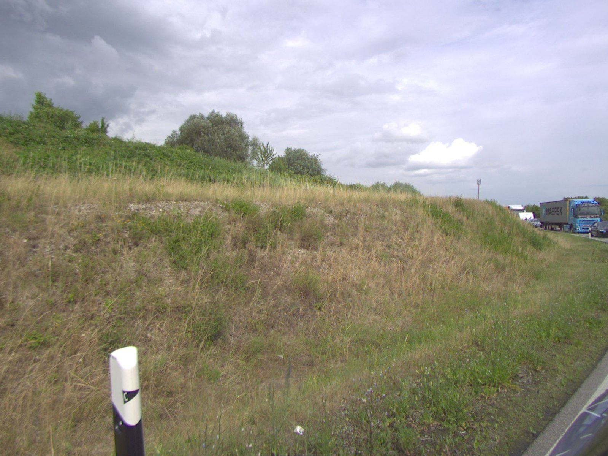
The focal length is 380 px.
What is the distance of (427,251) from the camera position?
37.0ft

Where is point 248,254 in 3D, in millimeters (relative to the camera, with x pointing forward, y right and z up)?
(6945, -1030, -477)

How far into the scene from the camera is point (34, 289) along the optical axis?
466cm

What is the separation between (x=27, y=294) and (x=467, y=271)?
10.5 meters

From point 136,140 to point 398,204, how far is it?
18.2 meters

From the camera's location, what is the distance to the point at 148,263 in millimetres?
5650

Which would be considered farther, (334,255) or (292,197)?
(292,197)

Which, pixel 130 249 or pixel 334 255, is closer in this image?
pixel 130 249

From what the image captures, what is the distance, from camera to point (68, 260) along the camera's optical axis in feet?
17.2

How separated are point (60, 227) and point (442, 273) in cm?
857

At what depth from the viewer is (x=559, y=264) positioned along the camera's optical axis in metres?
15.1

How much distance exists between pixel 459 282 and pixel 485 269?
238 cm

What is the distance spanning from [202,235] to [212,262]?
2.17 ft

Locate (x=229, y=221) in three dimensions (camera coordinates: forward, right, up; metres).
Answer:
(7.72, -1.53, 0.13)

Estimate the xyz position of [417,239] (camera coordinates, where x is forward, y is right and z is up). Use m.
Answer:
(11.78, 3.49, -0.35)

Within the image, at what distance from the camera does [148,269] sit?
5626 mm

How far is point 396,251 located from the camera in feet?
33.3

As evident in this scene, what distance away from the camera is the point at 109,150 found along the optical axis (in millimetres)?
19481

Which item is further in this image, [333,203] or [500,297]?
[333,203]

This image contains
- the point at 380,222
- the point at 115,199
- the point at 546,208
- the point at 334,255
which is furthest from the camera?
the point at 546,208

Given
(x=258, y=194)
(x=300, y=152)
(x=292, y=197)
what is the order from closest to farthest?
1. (x=258, y=194)
2. (x=292, y=197)
3. (x=300, y=152)

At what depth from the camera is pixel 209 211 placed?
24.5 ft

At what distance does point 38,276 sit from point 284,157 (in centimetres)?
6990
